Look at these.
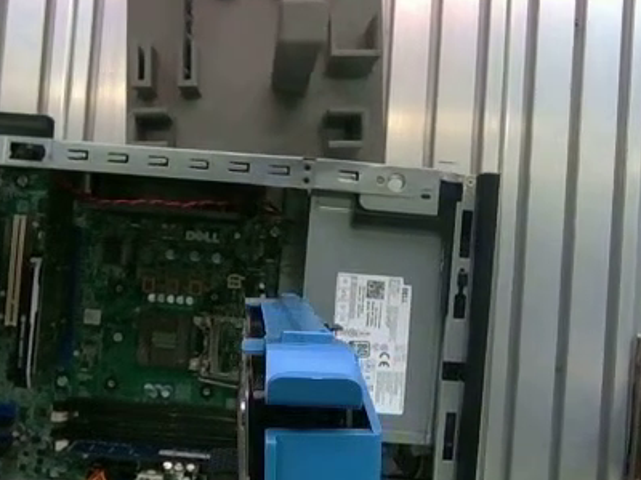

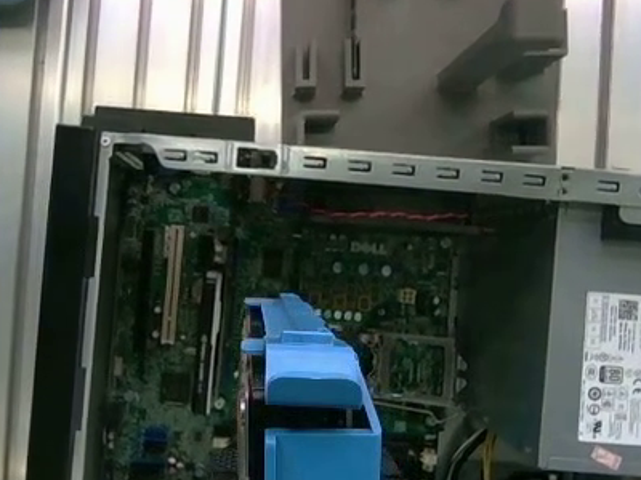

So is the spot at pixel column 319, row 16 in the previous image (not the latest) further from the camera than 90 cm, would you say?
no
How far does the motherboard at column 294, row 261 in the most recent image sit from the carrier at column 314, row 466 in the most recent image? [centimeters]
35.6
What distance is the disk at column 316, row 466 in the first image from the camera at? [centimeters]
11.1
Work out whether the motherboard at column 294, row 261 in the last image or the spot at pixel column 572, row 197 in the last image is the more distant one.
motherboard at column 294, row 261 in the last image
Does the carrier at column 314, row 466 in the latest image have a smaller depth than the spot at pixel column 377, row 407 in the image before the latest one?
yes
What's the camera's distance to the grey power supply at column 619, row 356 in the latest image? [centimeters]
34.5
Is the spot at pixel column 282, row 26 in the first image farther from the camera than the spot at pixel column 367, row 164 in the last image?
yes
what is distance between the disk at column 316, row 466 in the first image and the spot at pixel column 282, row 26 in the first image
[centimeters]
31.2
